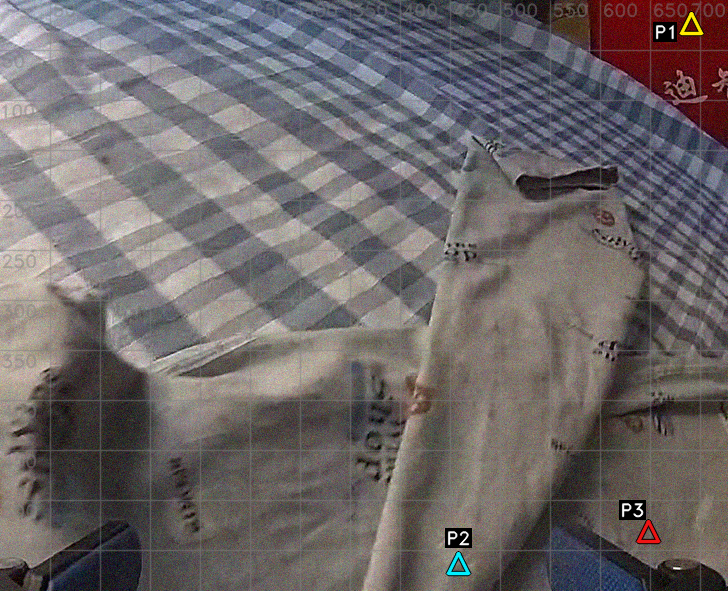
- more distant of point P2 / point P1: Point P1
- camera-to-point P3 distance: 247 mm
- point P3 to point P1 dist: 600 mm
